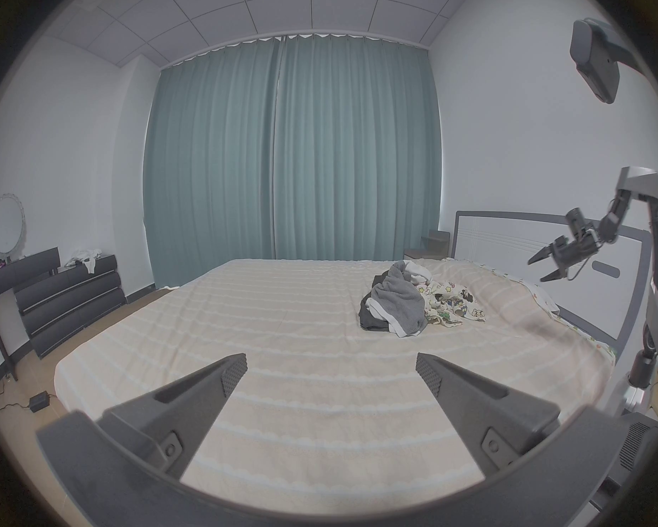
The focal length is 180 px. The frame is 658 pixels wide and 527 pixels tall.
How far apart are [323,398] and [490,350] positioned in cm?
48.8

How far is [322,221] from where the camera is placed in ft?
5.573

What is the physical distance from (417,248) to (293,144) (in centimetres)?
163.3

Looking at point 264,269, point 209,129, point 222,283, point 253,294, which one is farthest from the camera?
point 209,129

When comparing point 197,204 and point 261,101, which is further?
point 197,204

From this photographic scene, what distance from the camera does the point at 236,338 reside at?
499 mm

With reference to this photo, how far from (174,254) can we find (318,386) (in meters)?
2.291

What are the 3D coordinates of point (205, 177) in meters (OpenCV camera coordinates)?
(-1.249, -0.873, 1.549)

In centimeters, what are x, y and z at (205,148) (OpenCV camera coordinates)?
(-126.5, -117.6, 146.8)

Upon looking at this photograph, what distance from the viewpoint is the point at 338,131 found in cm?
149.5

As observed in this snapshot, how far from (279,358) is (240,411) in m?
0.170

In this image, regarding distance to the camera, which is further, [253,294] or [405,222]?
[405,222]

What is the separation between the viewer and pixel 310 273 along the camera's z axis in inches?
45.47

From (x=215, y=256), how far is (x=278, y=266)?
0.958 metres

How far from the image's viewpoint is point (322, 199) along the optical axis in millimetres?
1645

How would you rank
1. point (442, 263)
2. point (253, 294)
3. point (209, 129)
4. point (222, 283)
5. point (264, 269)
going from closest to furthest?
point (253, 294) → point (222, 283) → point (442, 263) → point (264, 269) → point (209, 129)

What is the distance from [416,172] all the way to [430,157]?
24.3cm

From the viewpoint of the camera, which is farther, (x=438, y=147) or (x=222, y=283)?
(x=438, y=147)

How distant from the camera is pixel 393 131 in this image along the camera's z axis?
149.6 centimetres

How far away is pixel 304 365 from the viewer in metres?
0.415

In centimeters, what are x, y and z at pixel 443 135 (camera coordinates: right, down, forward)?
(117.7, -132.4, 146.0)

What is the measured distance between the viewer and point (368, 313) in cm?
61.7

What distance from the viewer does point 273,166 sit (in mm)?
1543
